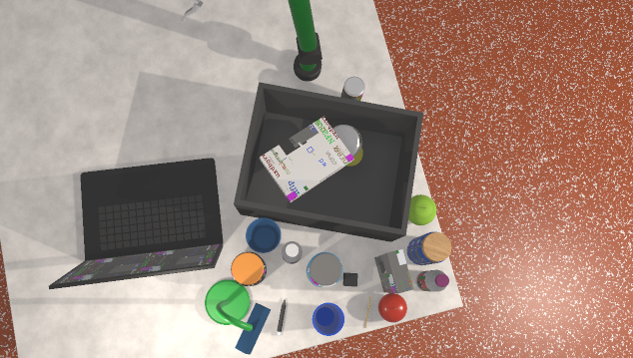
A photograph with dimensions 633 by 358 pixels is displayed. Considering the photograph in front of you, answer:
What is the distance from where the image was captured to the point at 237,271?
3.831 feet

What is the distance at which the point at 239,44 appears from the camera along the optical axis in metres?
1.411

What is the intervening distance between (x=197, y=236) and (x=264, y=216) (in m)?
0.180

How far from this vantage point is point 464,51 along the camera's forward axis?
2.167 metres

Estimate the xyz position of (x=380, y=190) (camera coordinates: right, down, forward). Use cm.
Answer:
(17.1, 3.2, 134.3)

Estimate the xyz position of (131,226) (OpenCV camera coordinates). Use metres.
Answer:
(-0.471, 0.122, 1.277)

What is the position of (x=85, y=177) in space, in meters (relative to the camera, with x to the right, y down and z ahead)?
(-0.595, -0.005, 1.298)

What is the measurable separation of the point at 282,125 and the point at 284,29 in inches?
11.02

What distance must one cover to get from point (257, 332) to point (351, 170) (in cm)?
56.4

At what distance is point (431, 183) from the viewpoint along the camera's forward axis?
2.036m

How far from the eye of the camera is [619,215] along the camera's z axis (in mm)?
2052

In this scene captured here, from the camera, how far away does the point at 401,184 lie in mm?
1252

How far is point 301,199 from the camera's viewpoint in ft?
4.350

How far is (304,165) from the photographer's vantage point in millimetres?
1214

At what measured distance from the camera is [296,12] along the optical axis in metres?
1.075
